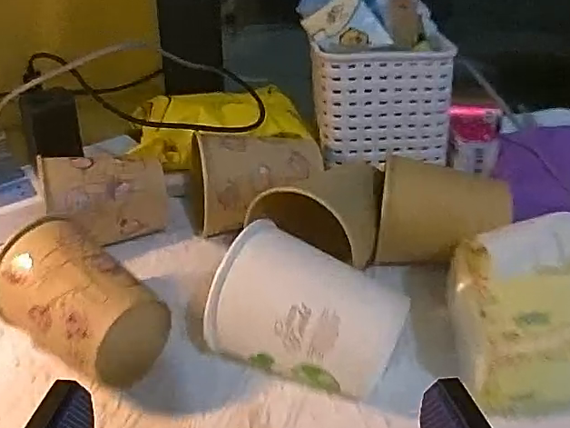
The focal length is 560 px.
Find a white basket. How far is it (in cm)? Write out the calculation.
Location: (378, 103)
Edge pixels: (314, 101), (451, 100)
Apparent span = √((451 - 314)² + (101 - 100)²) = 137 px
Actual span ≈ 9.9 cm
Depth = focal length × actual span / apparent span = 560 × 9.9 / 137 = 40.5 cm
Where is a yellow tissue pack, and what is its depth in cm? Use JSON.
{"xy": [554, 337], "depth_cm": 22.3}
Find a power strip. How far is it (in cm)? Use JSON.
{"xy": [14, 205], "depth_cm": 39.3}
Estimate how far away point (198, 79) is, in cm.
48.6
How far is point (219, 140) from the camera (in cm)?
36.5
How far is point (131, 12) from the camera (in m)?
0.397
